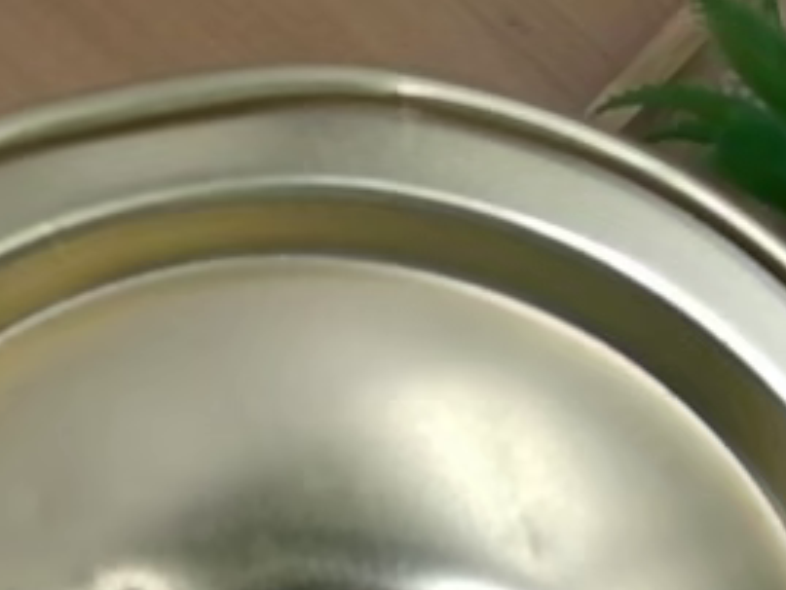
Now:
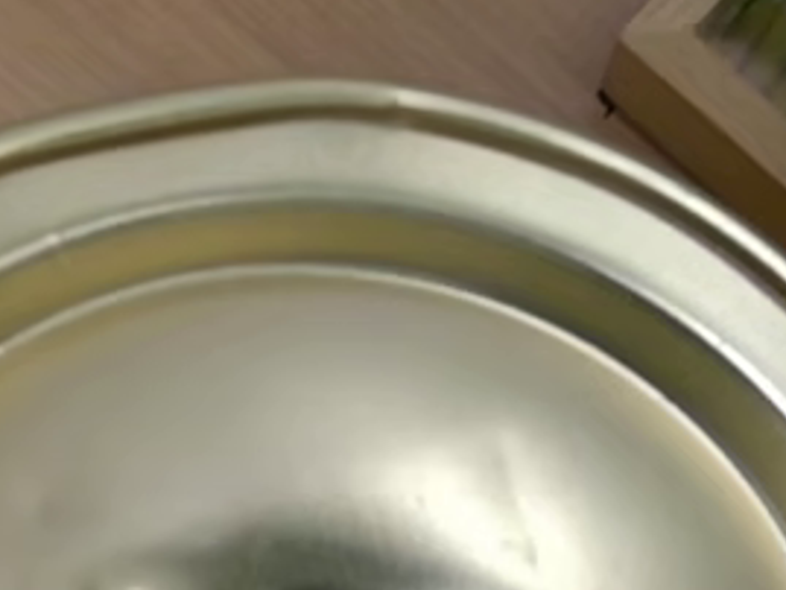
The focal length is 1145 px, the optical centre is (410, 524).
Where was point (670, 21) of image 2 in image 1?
hidden
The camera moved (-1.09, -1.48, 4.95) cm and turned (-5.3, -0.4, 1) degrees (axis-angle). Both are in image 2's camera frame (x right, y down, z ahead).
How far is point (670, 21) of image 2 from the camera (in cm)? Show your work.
Match in image 1: hidden, so can't triangulate
Estimated depth: about 17.2 cm
